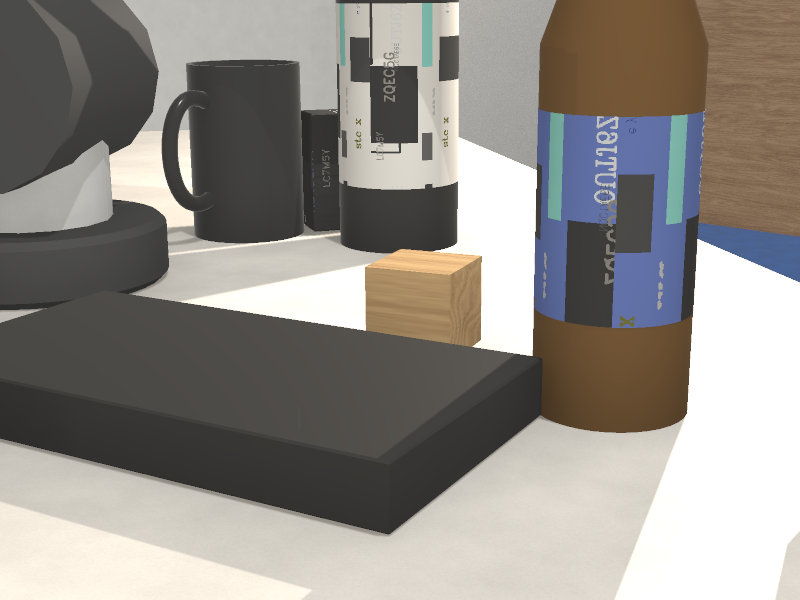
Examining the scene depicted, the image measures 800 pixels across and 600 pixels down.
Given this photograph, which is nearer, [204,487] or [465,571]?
[465,571]

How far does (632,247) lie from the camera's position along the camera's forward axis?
0.413 m

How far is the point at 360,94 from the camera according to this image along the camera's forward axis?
2.324ft

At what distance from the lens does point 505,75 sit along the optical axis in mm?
2434

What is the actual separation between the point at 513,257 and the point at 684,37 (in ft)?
1.053

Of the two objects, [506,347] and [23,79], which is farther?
[23,79]

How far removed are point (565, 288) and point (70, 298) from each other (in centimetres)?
29.2

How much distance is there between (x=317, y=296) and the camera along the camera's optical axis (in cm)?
62.6

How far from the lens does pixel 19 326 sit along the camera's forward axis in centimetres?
48.7

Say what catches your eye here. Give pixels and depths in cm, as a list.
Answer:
- box (261,403): 39.4 cm
- cube (425,296): 50.7 cm

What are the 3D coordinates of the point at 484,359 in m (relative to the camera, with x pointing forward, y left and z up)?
(0.439, -0.032, -0.022)

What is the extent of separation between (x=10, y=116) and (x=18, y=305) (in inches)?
3.75

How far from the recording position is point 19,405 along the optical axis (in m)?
0.418

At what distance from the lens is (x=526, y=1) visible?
2405mm

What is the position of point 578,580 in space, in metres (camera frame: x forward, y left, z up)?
(0.323, -0.049, -0.077)

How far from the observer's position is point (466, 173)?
41.03 inches

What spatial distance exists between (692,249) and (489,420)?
3.89 inches

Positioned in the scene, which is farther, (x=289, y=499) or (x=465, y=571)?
(x=289, y=499)
